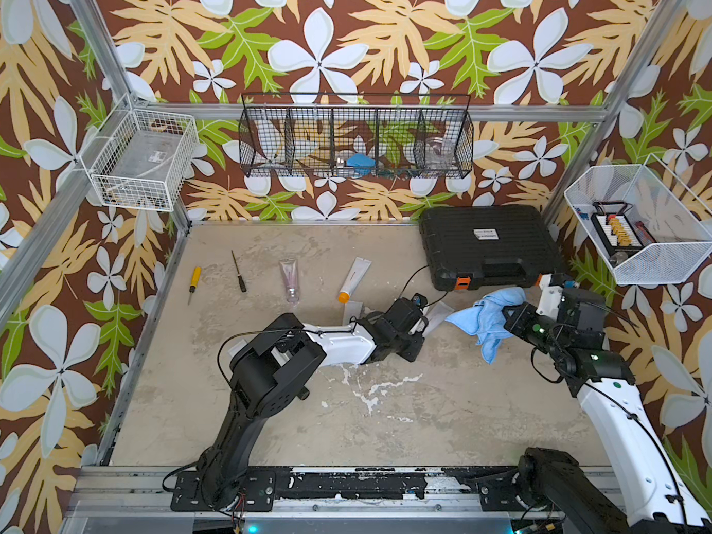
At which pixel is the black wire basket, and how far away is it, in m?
(300, 136), 1.005 m
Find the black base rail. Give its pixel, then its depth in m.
(497, 488), 0.756 m
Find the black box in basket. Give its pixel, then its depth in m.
(613, 228), 0.847 m
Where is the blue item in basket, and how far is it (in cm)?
(361, 163), 96.3 cm
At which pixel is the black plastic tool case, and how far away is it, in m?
(473, 246), 1.102 m
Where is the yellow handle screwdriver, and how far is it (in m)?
(197, 272), 1.093 m
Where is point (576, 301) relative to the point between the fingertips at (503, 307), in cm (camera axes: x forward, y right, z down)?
-21.2, 2.9, -3.6
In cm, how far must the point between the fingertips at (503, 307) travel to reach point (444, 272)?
22.2
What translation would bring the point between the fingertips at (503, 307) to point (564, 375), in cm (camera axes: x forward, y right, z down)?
-24.4, -0.9, 7.2
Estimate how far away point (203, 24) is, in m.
0.807
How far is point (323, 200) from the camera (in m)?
1.207
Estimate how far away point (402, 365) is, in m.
0.929
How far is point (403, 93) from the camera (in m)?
0.928
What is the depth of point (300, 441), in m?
0.821
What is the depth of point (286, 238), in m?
1.202
